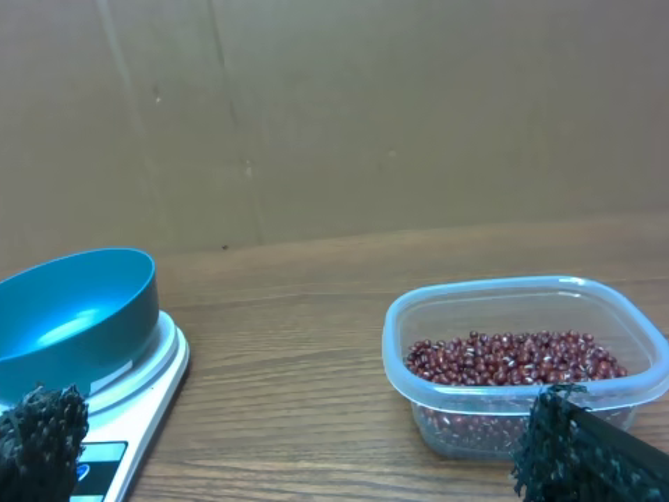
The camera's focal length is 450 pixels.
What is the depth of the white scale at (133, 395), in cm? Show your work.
Physical size ~ 5.6 cm
Edge pixels: (92, 394), (156, 425)
Apparent size = sqrt((156 - 92)**2 + (425 - 394)**2) = 71 px
Distance = focal length * physical size / apparent size = 450 * 5.6 / 71 = 35.5 cm
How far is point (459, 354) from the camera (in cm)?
32.3
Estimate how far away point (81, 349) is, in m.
0.314
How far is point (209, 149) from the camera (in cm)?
60.4
